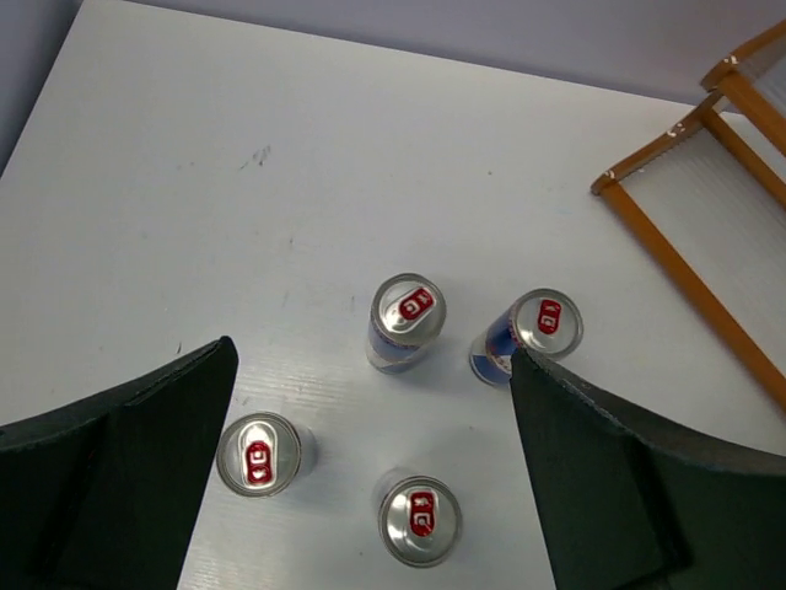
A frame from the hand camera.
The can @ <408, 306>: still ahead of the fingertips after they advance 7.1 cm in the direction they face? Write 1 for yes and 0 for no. 1
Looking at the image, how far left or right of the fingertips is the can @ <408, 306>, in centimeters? right: 1.6
